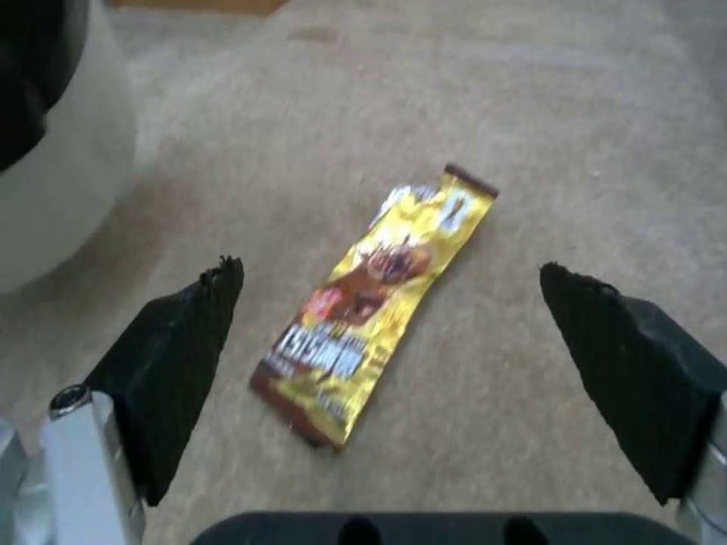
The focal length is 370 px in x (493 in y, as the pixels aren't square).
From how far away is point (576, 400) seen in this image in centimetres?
21.8

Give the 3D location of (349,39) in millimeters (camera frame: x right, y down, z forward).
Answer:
(-24, -279, 582)

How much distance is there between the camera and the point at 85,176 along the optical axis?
23.6 centimetres

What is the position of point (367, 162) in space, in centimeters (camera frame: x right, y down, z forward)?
(0.3, -8.6, 37.6)

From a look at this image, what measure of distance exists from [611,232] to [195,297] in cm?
31.7

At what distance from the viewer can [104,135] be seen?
24.7cm

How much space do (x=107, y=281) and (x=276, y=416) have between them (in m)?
0.187

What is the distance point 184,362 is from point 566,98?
47.2cm

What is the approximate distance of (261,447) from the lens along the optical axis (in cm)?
21.4

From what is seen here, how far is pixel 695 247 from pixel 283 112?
41.5 centimetres

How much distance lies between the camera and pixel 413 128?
0.410 meters

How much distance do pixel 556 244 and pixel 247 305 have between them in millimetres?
243

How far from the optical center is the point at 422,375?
0.771 feet

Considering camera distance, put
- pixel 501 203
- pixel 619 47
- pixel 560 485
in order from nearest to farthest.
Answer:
1. pixel 560 485
2. pixel 501 203
3. pixel 619 47

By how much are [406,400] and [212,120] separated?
370 millimetres

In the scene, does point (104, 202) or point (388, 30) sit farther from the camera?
point (388, 30)

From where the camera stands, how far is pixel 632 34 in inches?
20.55

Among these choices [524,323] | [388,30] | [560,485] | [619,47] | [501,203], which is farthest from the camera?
[388,30]

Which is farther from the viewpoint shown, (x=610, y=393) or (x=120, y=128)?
(x=120, y=128)

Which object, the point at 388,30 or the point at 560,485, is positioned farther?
the point at 388,30

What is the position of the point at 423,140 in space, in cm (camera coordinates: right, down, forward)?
(6.3, -10.8, 39.4)

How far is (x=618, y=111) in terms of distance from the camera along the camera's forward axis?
0.405m

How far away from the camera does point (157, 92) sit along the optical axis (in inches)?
20.01
